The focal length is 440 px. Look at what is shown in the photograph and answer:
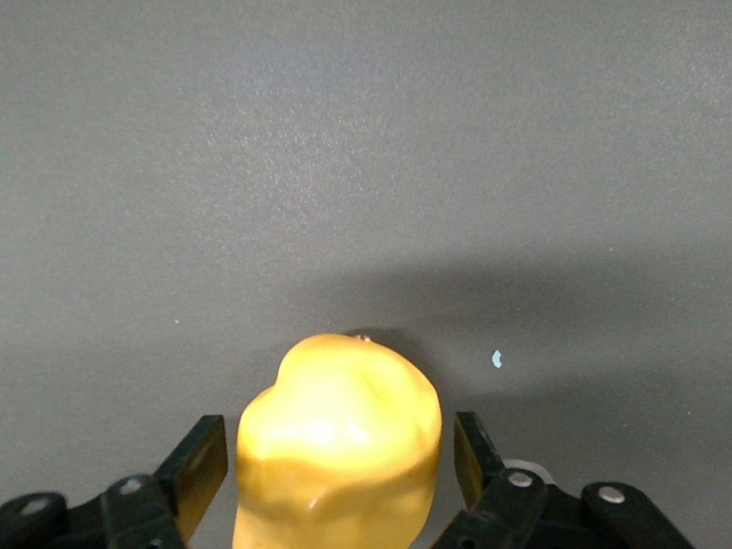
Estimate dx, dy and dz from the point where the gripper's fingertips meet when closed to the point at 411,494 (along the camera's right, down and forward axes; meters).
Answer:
(0.023, 0.002, -0.032)

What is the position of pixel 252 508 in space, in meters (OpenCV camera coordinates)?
(-0.035, 0.068, 0.130)

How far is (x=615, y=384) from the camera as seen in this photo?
0.565 feet

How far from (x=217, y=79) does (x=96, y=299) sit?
0.103m

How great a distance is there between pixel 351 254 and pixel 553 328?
83mm

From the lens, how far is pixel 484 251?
17.0cm

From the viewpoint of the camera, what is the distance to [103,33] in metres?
0.172

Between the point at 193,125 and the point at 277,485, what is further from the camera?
the point at 193,125

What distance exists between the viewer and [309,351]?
143 millimetres

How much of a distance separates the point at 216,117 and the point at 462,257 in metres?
0.110

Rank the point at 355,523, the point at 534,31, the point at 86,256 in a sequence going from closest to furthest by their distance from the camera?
the point at 355,523 → the point at 534,31 → the point at 86,256

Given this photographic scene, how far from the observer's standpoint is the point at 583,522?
0.099 meters

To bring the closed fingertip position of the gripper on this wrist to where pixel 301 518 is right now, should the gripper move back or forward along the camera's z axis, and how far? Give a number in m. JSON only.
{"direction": "back", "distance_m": 0.040}

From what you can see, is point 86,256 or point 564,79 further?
point 86,256

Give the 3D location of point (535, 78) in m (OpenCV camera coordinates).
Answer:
(0.061, -0.074, 0.162)

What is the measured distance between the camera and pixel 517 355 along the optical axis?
0.570ft

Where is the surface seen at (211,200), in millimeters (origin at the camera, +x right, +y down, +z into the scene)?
(-63, -31, 176)

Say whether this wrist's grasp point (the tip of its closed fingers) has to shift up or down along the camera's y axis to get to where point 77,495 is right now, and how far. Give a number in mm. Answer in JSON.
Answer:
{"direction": "down", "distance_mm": 33}

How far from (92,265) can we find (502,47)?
0.601 ft

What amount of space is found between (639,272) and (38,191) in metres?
0.241

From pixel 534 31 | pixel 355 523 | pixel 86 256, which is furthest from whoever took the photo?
pixel 86 256

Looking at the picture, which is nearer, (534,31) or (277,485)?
(277,485)

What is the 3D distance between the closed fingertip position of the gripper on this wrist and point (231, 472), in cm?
5.8

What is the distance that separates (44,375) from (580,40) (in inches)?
9.97

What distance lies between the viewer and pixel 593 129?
0.534 feet

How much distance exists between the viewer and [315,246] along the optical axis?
0.573ft

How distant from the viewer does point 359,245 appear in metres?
0.173
